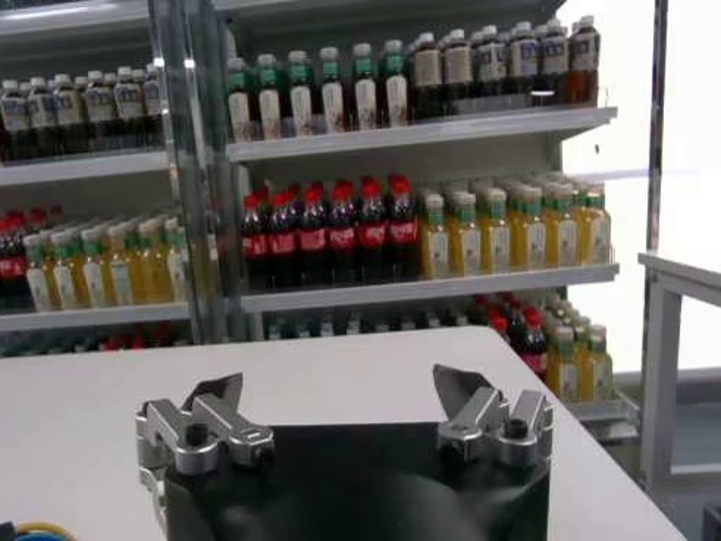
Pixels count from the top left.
Question: How far is it from point (563,27) over to point (116,268) in inches?
Answer: 45.9

Question: Estimate the true distance between point (379,344) and point (100,296). I need it in inches.
Answer: 34.0

Question: how far between point (282,325) and point (106,459)
I need it in inches.
Answer: 37.9

Question: Please report the distance between the lens and point (116,268). I need it in inches.
Answer: 44.7

